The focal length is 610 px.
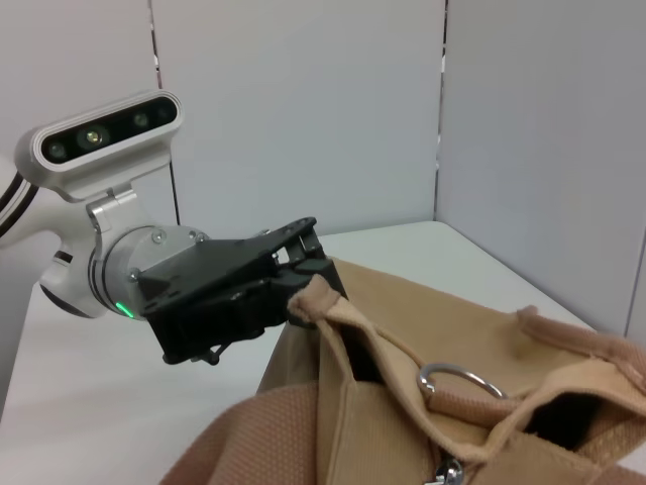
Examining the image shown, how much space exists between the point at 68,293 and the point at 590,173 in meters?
0.523

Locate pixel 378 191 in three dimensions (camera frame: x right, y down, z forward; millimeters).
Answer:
(75, -81, 945)

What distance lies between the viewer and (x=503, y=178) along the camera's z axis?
0.804 meters

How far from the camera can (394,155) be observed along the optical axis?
0.931 metres

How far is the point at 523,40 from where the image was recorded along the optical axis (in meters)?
0.730

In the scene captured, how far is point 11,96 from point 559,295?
0.698m

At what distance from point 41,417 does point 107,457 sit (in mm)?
93

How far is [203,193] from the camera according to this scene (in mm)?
859

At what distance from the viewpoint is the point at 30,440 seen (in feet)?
1.743

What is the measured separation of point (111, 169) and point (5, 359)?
609mm

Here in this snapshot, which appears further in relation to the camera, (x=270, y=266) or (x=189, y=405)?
(x=189, y=405)

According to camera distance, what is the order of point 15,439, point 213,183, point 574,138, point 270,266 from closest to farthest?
point 270,266 → point 15,439 → point 574,138 → point 213,183

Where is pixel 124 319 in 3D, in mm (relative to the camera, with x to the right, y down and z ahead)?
(-239, 89, 717)

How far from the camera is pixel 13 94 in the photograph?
738 mm

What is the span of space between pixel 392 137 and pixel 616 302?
0.406 metres

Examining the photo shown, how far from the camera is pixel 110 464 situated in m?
0.503

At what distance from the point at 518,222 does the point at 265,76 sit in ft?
1.265

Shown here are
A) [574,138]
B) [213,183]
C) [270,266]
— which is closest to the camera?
[270,266]

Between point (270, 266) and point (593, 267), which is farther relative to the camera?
point (593, 267)

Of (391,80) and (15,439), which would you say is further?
(391,80)

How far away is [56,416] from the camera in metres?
0.558

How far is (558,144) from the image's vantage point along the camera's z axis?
0.696m

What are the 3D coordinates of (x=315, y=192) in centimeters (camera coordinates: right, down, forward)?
(-2.2, -7.7, 91.3)
